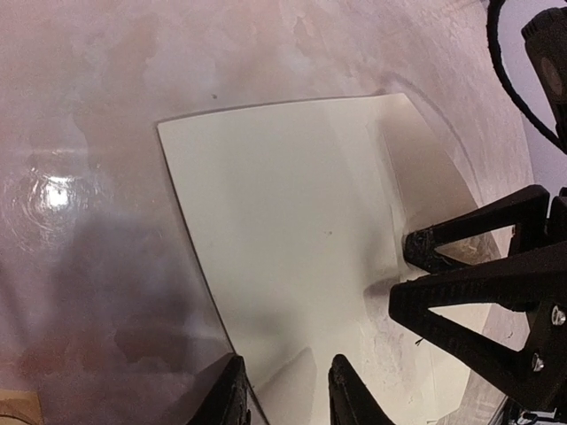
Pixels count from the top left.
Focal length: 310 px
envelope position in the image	(292, 230)
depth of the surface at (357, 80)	14.8 cm.
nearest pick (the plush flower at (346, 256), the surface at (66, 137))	No plush flower in this image.
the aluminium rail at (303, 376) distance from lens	Aluminium rail not found.
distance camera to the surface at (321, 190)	12.3 cm.
